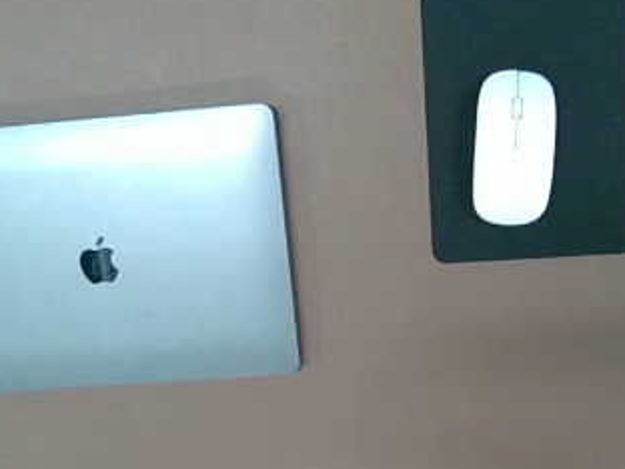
If only a small saucer is free to put one down on, which would fit on it less easily, the silver laptop or the mouse?
the silver laptop
If the arm picks up the mouse and sets it down on the silver laptop, is its sideways motion in the image leftward?
yes
Project the centers of the mouse and the silver laptop onto the image's horizontal axis. Which end of the resulting interval, right or left, comes from the mouse?
right
Which of the silver laptop or the mouse would leave less free room in a box after being packed?
the silver laptop
